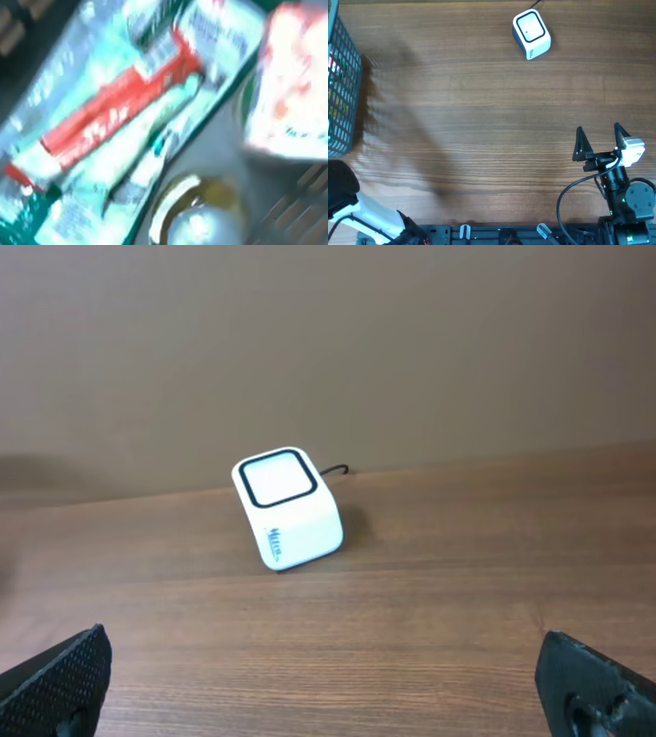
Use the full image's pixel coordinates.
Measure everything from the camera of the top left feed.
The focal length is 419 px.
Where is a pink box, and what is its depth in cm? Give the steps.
Pixel: (310, 81)
Edge pixels: (295, 163), (324, 7)
Apparent span = √((324 − 295)² + (163 − 7)²) = 159 px
Real span ≈ 8.0 cm
Depth = focal length × real span ÷ apparent span = 419 × 8.0 ÷ 159 = 21.1 cm
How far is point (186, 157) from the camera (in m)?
0.319
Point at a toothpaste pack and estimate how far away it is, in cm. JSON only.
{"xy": [102, 145], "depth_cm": 30.8}
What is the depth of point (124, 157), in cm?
30.9
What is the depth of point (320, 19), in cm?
21.1
